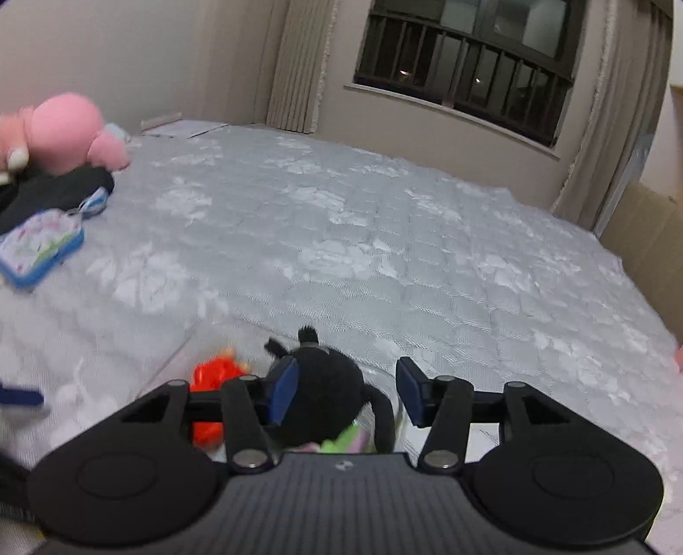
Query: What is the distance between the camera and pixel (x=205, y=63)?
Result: 1226 mm
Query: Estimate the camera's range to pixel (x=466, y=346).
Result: 329 mm
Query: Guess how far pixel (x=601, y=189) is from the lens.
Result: 1499 mm
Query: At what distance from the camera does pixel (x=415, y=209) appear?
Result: 573 mm
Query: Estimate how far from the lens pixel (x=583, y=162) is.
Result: 1474 mm
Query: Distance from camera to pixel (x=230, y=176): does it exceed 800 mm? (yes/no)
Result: no
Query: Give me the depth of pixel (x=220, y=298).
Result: 306 mm
